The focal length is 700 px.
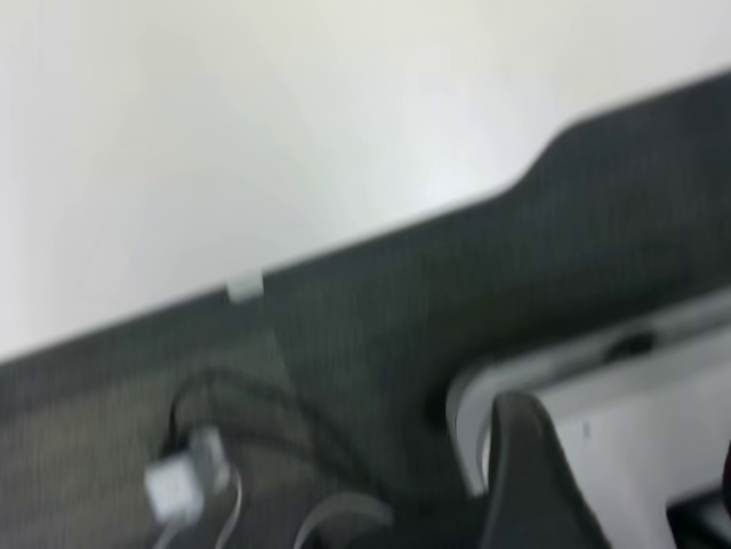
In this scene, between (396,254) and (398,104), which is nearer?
(398,104)

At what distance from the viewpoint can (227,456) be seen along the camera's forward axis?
3.497ft

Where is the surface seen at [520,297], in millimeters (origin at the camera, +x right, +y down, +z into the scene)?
(224, 23, 1069)

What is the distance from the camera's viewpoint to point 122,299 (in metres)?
0.425

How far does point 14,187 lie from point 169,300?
11.3 cm

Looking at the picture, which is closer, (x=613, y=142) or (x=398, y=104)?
(x=398, y=104)

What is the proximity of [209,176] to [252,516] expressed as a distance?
2.503 ft

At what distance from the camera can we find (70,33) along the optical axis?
0.420 m

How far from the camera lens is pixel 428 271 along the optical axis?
1.062 metres

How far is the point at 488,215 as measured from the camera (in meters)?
1.065

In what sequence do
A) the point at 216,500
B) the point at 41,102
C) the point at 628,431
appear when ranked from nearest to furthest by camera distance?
the point at 41,102
the point at 628,431
the point at 216,500

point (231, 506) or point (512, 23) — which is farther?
point (231, 506)

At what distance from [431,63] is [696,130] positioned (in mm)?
800

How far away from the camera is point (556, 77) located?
426 mm

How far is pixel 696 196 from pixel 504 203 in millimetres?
295

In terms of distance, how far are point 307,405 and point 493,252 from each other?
366 millimetres

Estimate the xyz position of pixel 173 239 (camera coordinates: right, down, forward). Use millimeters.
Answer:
(-121, -26, 425)

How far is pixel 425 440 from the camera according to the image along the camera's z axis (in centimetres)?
106.4

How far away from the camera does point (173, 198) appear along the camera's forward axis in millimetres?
425

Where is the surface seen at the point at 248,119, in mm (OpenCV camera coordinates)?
(-75, -99, 424)

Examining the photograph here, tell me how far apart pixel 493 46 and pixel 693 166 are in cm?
77.6

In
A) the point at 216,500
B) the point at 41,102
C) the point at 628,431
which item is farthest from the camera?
the point at 216,500

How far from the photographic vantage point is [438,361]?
1064 millimetres
